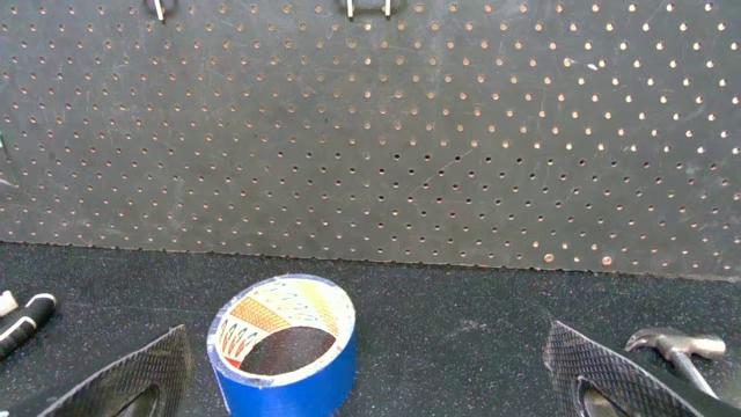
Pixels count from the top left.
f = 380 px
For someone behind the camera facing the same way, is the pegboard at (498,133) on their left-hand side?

no

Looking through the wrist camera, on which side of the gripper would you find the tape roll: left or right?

left

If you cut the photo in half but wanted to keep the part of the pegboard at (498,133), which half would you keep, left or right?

right

